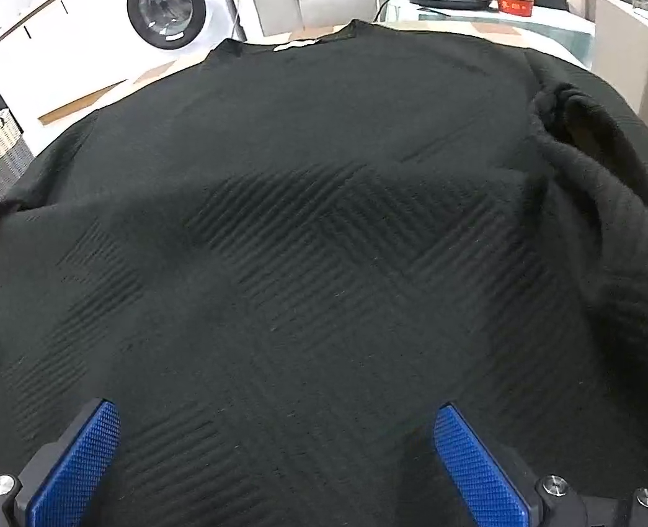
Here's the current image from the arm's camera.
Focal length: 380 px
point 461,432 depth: 0.096 meters
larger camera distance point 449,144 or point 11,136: point 11,136
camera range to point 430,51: 0.357 meters
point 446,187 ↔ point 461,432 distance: 0.116 meters
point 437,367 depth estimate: 0.135 meters
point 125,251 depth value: 0.196 meters
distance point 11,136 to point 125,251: 1.685 meters
